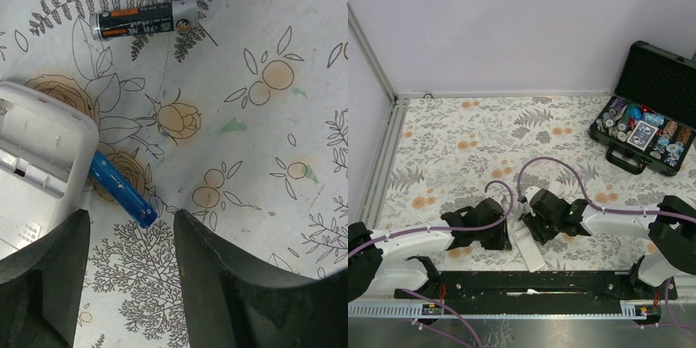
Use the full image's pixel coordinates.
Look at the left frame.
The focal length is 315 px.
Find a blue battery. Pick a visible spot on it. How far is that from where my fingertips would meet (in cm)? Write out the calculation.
Where the fingertips would meet: pixel (131, 216), depth ≈ 14.9 cm
Blue battery: pixel (123, 190), depth ≈ 14.3 cm
Forward = object depth − fingertip depth = 14.3 − 14.9 = -0.6 cm
Right of the fingertips ≈ -0.3 cm
Down from the fingertips ≈ -1.2 cm
Straight-line distance = √(forward² + right² + down²) = √((-0.6)² + (-0.3)² + (-1.2)²) = 1.4 cm
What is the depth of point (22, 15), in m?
0.133
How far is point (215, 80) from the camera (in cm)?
13.2
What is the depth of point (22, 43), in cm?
13.7
